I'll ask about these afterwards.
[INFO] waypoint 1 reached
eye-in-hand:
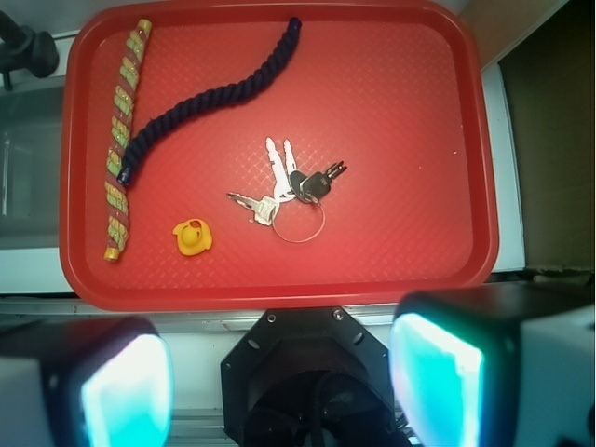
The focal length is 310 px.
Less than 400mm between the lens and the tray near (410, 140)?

yes

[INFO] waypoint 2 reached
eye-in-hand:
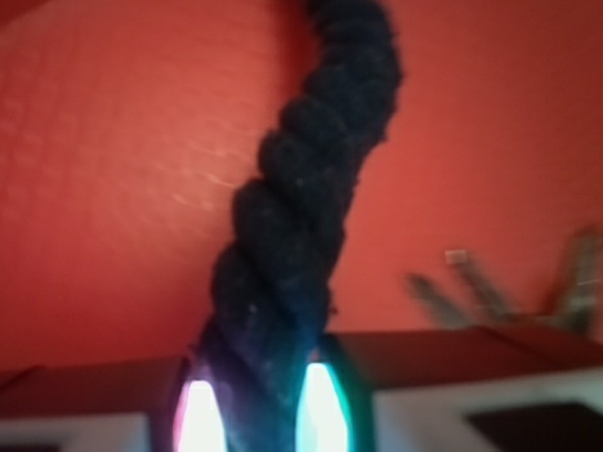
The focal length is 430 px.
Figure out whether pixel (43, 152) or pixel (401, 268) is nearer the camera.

Closer: pixel (43, 152)

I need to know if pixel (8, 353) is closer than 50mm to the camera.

no

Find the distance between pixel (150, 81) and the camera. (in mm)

Estimated at 113mm.

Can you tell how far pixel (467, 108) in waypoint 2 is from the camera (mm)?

Maybe 137mm.

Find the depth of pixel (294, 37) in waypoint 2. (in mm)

Roughly 124mm from the viewpoint.

